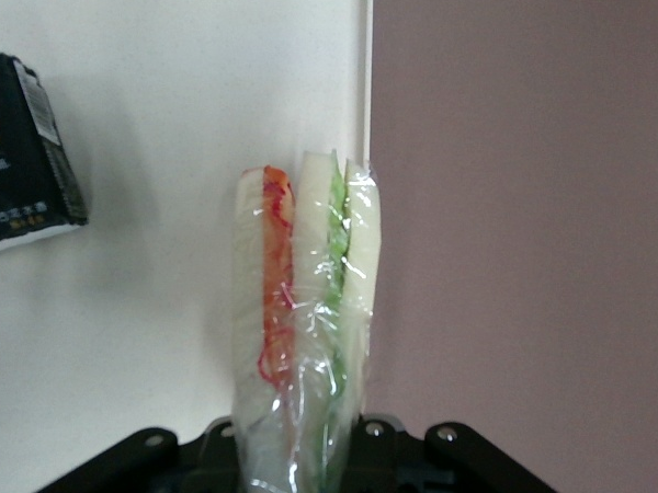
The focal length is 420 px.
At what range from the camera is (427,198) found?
0.239 meters

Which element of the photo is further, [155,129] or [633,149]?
[633,149]

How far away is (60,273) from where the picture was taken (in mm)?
203

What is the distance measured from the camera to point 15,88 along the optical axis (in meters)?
0.177

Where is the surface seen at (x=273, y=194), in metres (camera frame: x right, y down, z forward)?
(-0.019, -0.018, 0.145)

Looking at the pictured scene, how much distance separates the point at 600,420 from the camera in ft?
0.862

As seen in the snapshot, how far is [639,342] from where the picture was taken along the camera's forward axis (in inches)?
10.54

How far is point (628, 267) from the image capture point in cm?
26.5

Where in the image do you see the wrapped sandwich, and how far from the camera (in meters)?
(305, 313), 0.125 meters

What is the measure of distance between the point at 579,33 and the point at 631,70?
44 mm

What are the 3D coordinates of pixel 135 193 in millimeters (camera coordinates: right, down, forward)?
(-95, -26, 209)

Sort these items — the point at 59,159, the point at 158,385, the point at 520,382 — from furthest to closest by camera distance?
the point at 520,382, the point at 158,385, the point at 59,159

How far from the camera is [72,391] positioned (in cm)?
20.4

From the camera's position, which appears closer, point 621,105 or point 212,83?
point 212,83

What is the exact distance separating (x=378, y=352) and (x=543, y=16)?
0.224 meters

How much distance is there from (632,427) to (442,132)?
228 mm

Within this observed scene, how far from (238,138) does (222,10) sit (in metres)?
0.066

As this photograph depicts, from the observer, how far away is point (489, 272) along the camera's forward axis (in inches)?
9.71
